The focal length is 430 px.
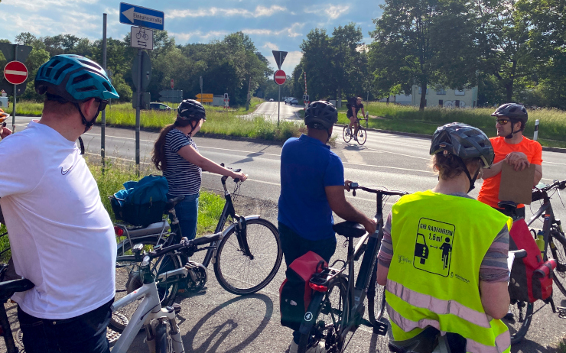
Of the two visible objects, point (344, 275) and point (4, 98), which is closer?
point (344, 275)

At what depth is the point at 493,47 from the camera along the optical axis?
3347 cm

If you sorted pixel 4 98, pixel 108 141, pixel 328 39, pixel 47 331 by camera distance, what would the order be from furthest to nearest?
1. pixel 328 39
2. pixel 4 98
3. pixel 108 141
4. pixel 47 331

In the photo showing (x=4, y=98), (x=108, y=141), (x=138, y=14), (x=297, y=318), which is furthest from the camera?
(x=4, y=98)

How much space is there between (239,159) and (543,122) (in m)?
18.1

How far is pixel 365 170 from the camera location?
11889mm

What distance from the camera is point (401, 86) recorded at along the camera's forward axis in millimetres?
41089

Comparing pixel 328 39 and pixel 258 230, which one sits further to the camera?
pixel 328 39

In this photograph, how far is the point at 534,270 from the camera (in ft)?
7.93

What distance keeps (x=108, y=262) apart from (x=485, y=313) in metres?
1.58

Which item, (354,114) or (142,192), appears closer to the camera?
(142,192)

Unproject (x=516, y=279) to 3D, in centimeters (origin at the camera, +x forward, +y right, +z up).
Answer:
(231, 124, -55)

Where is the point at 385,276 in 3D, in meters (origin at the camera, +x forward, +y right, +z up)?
(2.13, 0.50, -0.49)

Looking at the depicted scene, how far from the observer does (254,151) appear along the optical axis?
1521cm

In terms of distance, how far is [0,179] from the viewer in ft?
4.60

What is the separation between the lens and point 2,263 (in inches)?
178

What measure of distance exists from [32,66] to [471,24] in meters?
52.5

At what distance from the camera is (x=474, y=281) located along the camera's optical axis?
178cm

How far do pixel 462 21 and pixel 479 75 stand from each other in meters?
4.42

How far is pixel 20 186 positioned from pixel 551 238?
425cm

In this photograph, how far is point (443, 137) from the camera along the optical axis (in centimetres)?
203

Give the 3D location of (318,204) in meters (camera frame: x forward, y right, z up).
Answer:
(3.07, 0.25, -0.20)

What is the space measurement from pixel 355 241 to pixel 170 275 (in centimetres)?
324
